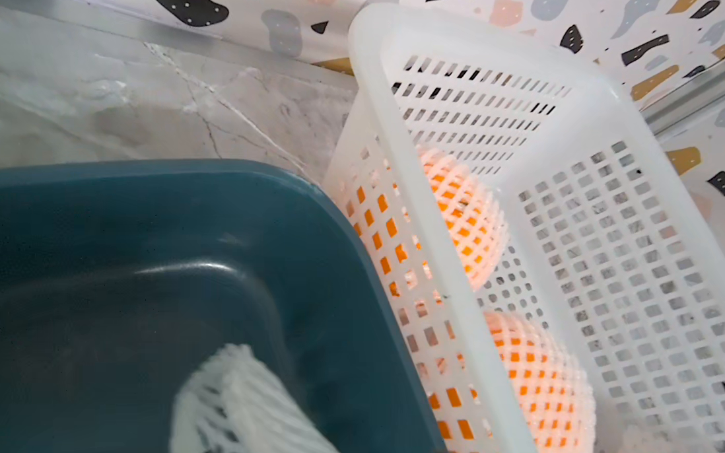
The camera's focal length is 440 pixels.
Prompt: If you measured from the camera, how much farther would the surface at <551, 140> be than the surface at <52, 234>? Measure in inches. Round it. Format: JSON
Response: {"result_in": 8}

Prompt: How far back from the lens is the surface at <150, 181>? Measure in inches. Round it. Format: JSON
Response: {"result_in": 5}

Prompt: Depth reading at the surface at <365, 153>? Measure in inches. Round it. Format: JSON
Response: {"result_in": 7}

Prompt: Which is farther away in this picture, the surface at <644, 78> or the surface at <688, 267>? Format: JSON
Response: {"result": "surface at <644, 78>"}

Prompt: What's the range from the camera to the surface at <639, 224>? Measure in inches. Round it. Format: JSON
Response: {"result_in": 12}

